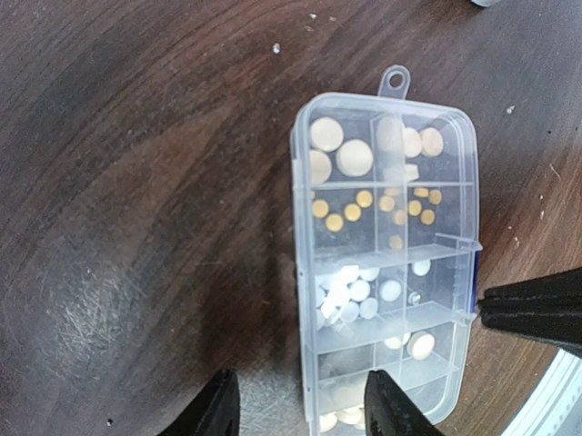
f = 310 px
**Could you check if the spot at (89, 411) is closer to the camera than 5 cm?**
No.

**Estimate how far from the lens the spot at (357, 331) is. (Unit: centimeters)**
About 10.4 cm.

**Say the depth of the spot at (359, 113). (Unit: centimeters)**
About 9.6 cm.

**distance camera the spot at (84, 349)
(Unit: centimeters)**
About 8.6 cm.

